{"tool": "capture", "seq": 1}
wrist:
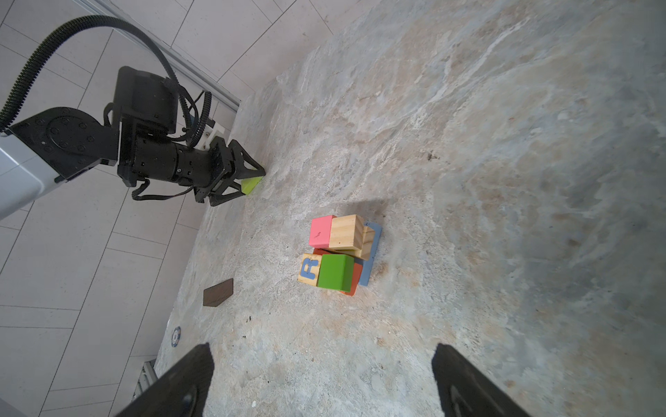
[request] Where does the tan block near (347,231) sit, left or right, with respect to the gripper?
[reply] right
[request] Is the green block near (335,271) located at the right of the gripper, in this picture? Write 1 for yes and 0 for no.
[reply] 1
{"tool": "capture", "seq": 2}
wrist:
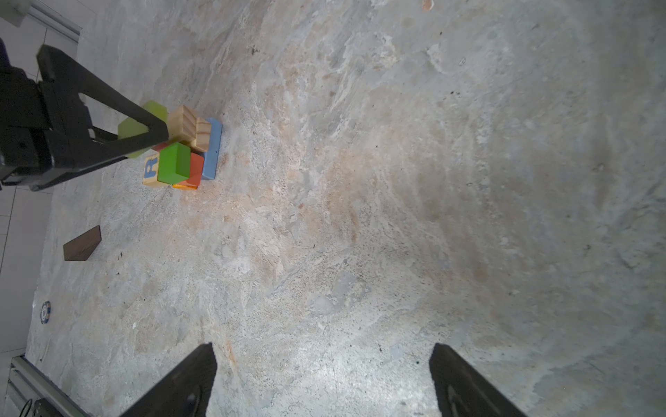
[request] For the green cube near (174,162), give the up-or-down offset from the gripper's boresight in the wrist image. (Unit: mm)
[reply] up: 36 mm
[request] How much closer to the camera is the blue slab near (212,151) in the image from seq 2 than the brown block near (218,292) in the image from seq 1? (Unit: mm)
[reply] 181 mm
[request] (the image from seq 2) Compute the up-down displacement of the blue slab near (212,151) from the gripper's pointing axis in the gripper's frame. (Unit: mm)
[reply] up: 39 mm
